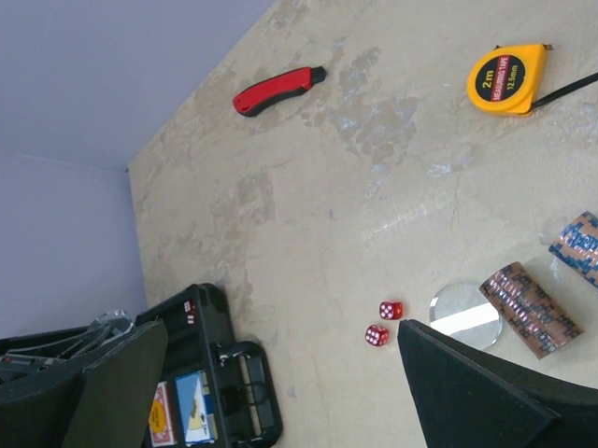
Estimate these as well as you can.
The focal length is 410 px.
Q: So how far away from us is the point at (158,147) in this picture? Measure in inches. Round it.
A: 31in.
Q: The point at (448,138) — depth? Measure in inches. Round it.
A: 16in.
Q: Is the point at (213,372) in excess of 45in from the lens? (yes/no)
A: No.
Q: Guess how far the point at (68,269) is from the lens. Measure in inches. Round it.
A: 29in.
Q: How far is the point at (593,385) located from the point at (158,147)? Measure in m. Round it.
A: 0.74m.
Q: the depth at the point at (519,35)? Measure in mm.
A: 362mm.
